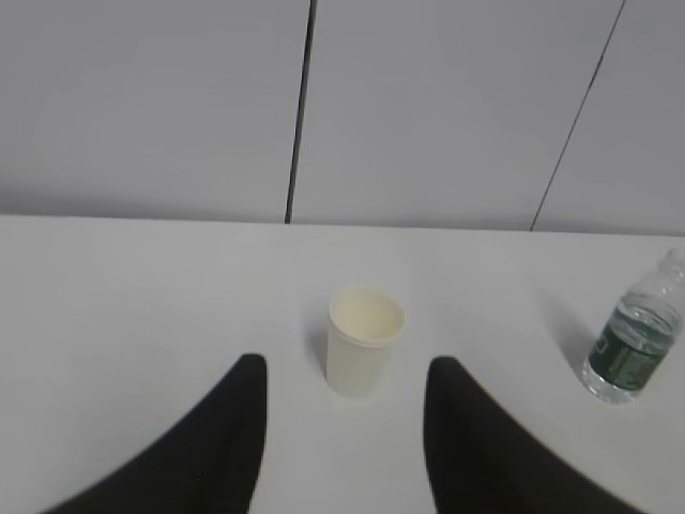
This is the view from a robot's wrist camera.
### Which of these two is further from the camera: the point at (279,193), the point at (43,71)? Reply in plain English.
Depth comparison of the point at (279,193) and the point at (43,71): the farther is the point at (279,193).

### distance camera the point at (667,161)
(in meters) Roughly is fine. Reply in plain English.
The z-distance from the camera to the point at (667,161) is 0.80 m.

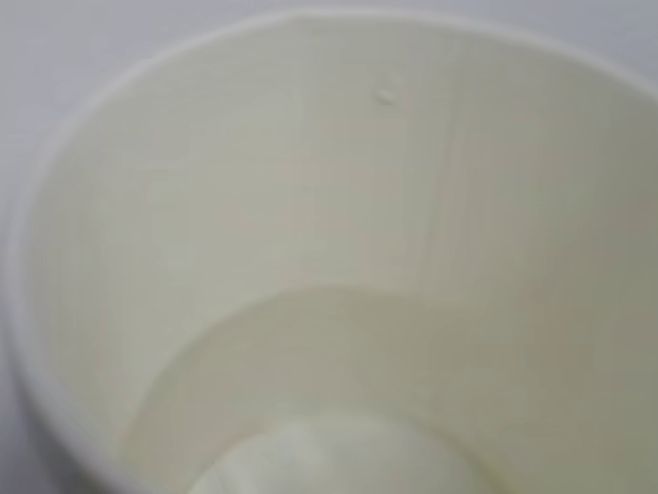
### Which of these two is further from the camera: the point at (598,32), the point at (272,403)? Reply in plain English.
Depth comparison of the point at (598,32) and the point at (272,403): the farther is the point at (598,32).

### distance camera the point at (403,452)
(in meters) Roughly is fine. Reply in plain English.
The z-distance from the camera to the point at (403,452) is 0.17 m.

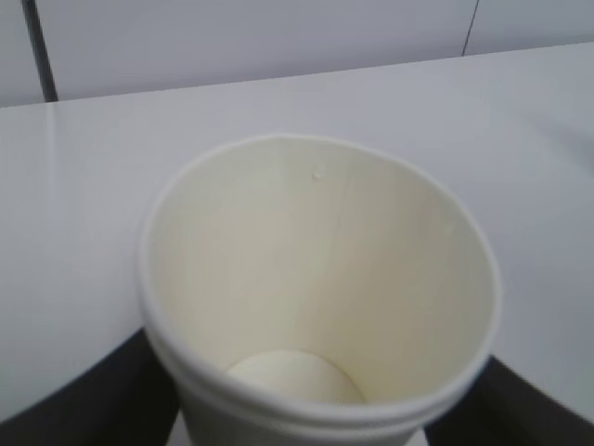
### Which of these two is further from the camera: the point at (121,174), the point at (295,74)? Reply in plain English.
Depth comparison of the point at (121,174) and the point at (295,74): the farther is the point at (295,74).

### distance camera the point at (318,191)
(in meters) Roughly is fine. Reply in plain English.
The z-distance from the camera to the point at (318,191) is 0.12 m.

